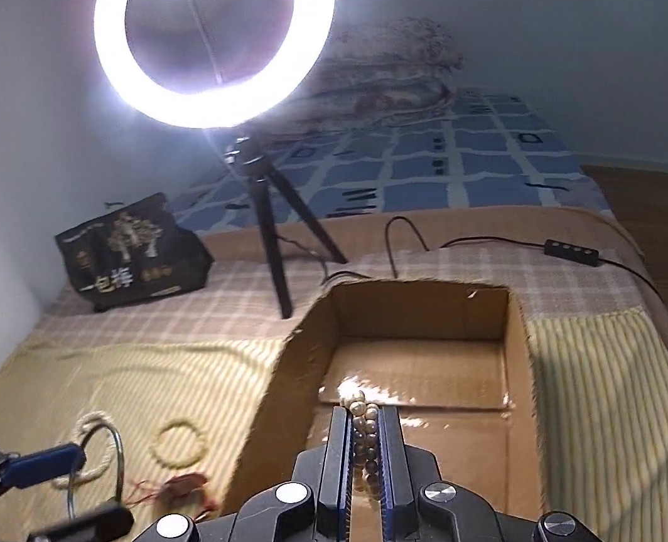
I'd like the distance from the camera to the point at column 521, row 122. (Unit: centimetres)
around 96.6 centimetres

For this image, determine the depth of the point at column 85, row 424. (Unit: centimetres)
around 35.7 centimetres

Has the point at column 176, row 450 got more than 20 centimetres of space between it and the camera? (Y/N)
Y

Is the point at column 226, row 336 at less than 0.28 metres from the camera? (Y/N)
N

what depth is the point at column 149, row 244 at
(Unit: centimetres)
around 50.1 centimetres

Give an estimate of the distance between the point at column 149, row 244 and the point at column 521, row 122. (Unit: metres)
around 0.999 metres

